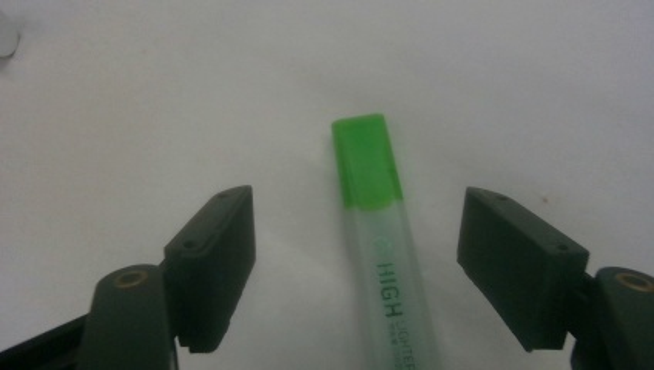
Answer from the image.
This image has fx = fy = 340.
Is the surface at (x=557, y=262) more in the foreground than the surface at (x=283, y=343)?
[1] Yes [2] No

[1]

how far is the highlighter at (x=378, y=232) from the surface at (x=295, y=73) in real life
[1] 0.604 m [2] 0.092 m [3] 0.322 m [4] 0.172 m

[2]

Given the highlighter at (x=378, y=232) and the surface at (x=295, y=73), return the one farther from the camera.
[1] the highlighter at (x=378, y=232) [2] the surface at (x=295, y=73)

[2]

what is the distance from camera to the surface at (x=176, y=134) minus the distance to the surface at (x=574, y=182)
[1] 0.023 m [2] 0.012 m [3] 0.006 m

[1]

